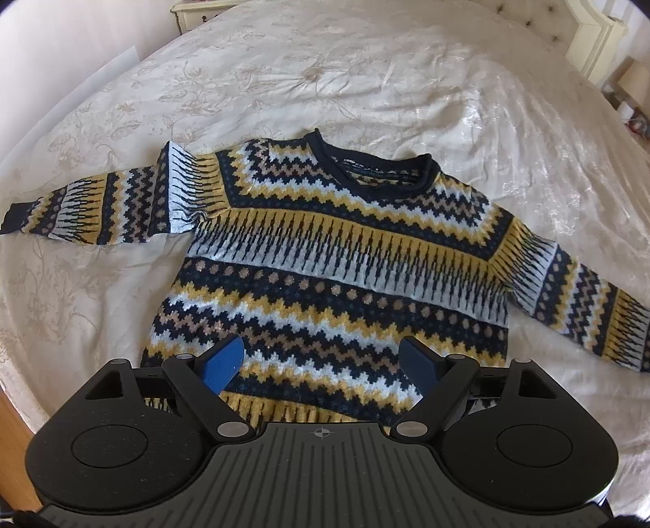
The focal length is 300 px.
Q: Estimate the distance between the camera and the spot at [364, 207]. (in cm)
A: About 37.0cm.
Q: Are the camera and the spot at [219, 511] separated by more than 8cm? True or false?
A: False.
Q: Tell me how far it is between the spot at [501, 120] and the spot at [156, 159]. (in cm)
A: About 67.0cm.
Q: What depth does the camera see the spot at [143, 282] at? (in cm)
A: About 30.8cm.
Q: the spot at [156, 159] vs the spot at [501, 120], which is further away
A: The spot at [501, 120].
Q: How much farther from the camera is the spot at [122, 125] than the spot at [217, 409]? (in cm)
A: About 33.8cm.
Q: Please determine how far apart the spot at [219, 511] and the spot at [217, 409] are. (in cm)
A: About 3.3cm.
